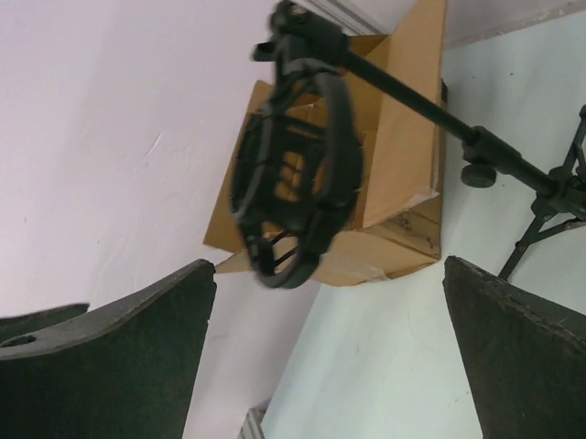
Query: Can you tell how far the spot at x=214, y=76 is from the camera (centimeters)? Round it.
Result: about 63 cm
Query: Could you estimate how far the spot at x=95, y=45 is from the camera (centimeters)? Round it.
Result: about 58 cm
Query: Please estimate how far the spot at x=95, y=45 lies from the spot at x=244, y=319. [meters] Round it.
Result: about 0.49 m
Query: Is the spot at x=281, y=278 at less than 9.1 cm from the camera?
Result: no
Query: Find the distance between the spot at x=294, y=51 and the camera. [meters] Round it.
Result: about 0.18 m
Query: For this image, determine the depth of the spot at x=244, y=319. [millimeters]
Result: about 726 mm
